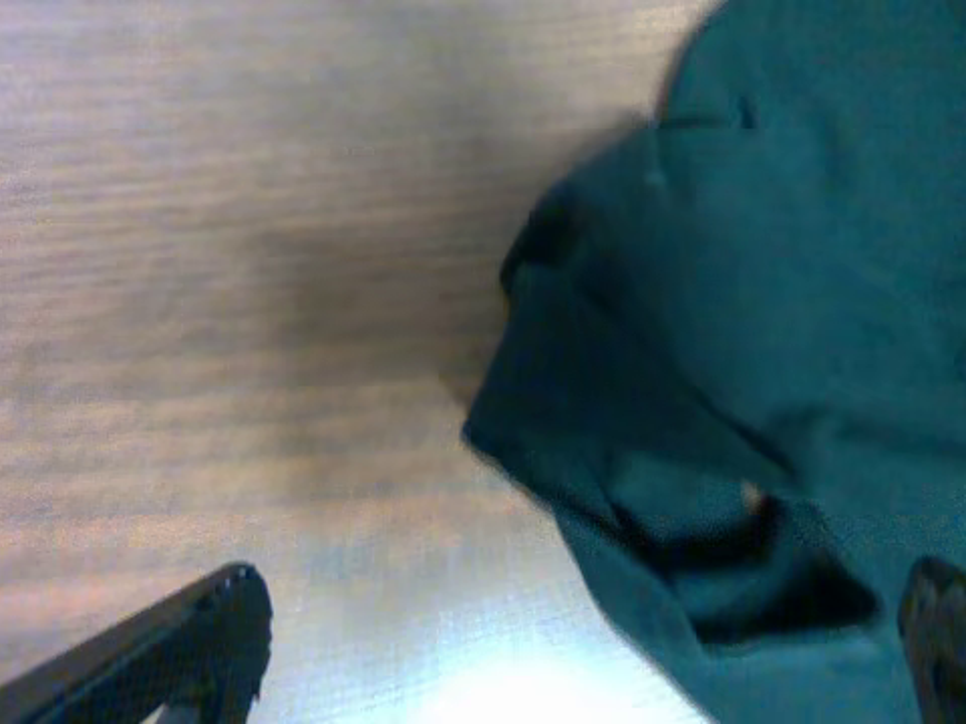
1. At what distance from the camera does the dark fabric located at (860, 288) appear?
~22.5cm
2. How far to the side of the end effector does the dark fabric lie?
10.0cm to the right
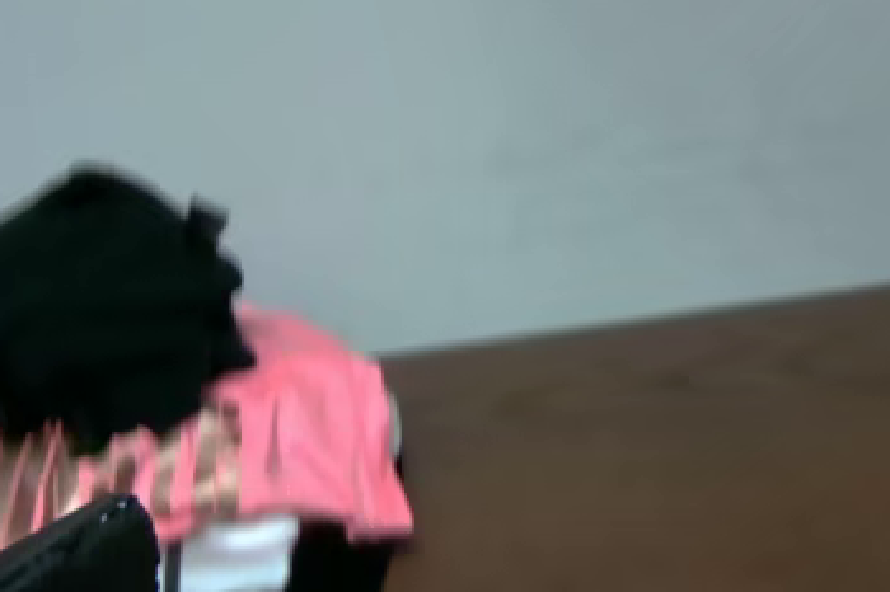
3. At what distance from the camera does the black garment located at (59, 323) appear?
~32.6cm
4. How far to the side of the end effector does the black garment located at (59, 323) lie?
18.8cm to the left
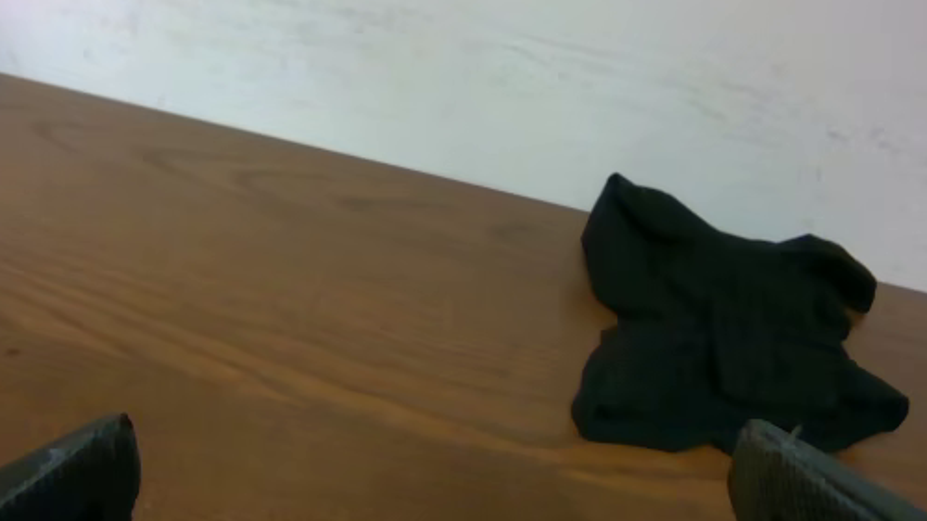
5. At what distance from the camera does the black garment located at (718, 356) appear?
~38.3cm
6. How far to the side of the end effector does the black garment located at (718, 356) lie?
18.0cm to the right
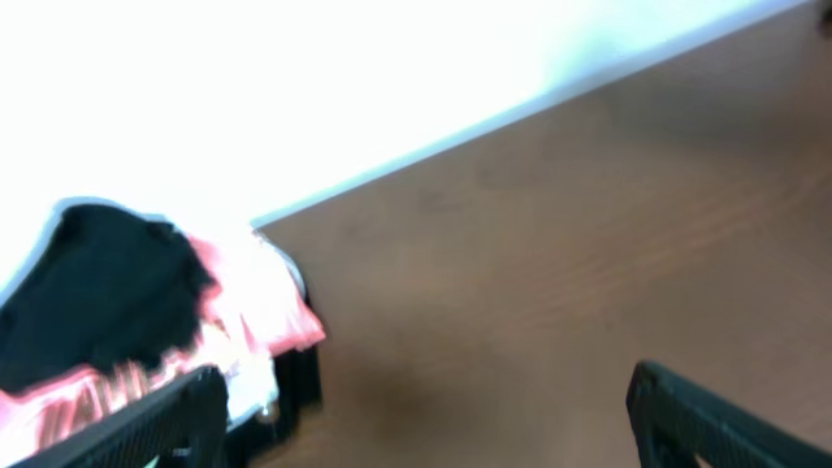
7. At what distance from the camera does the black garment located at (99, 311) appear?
~30.8cm
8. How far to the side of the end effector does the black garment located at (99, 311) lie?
23.6cm to the left
